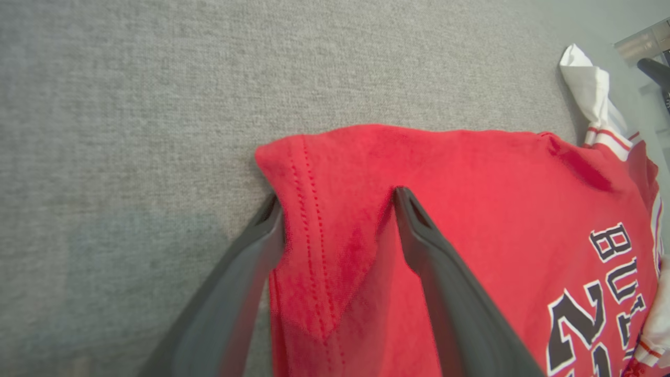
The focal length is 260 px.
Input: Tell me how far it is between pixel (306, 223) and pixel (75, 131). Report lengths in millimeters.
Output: 75 mm
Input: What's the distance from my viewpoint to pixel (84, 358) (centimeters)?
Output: 6.3 cm
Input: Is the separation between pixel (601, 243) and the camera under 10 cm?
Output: no
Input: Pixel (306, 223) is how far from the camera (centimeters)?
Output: 8.9 cm
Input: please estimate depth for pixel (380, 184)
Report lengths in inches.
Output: 4.2 in
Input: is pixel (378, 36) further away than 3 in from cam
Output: yes
